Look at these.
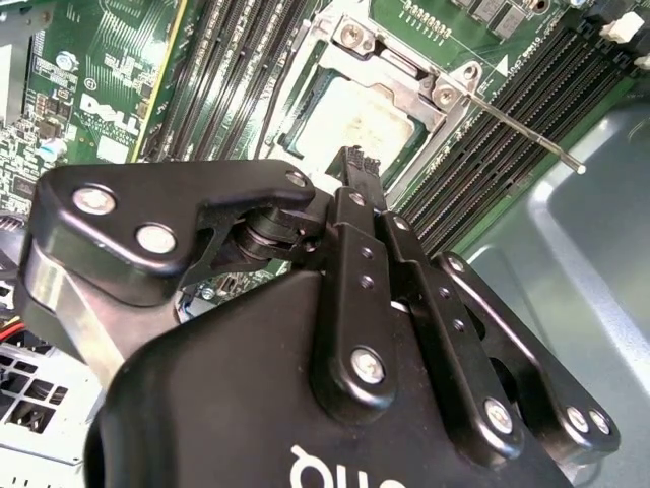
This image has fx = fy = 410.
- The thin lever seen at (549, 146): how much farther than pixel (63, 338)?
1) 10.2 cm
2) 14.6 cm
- 1
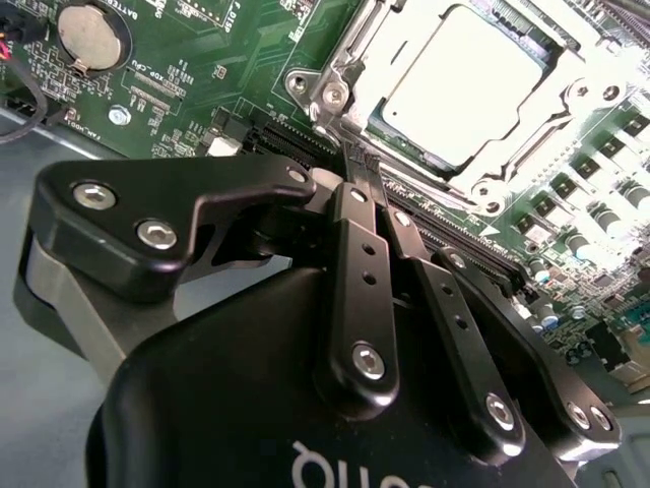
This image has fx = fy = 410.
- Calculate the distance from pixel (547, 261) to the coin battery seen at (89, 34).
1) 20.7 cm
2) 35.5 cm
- 1
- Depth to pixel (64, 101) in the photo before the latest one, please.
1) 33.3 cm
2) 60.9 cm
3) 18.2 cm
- 3
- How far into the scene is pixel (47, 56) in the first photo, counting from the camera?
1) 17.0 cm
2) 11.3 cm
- 1
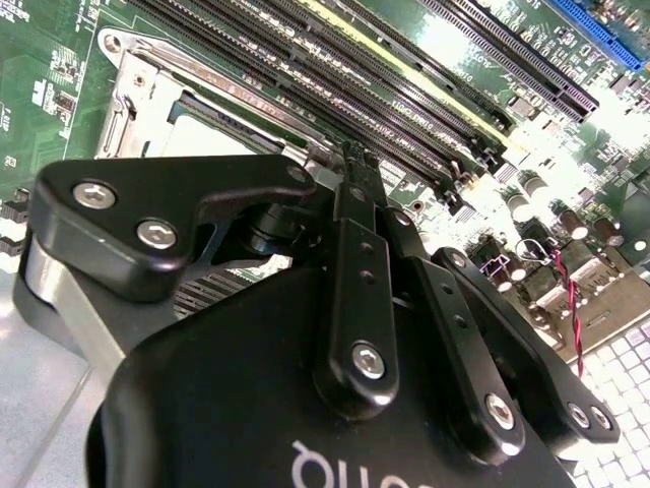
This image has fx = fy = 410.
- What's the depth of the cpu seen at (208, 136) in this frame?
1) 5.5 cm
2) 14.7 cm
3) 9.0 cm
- 2
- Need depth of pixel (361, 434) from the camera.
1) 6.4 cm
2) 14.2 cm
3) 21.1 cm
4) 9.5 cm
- 1
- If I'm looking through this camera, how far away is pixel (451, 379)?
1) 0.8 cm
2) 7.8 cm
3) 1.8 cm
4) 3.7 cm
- 2
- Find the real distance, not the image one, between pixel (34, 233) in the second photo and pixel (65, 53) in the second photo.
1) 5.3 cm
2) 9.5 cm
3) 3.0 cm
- 2
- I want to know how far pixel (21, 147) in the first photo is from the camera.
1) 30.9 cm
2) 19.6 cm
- 2
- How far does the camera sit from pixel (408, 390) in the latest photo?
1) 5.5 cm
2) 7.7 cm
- 2
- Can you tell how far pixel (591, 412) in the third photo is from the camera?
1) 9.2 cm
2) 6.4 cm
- 1
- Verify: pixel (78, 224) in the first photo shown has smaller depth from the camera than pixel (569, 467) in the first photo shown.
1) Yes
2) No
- 1
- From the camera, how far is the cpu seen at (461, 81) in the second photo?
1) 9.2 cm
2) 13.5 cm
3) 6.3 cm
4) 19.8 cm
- 2
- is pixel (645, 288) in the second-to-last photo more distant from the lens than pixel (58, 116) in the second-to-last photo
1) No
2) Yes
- 2
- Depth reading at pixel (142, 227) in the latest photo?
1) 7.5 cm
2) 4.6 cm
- 1
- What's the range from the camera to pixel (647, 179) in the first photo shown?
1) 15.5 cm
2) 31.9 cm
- 1
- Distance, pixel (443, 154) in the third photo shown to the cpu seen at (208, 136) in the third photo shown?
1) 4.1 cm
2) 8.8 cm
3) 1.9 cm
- 2
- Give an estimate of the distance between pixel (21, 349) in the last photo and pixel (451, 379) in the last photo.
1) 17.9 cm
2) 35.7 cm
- 1
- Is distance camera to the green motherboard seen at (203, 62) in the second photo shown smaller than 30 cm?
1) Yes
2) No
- 1
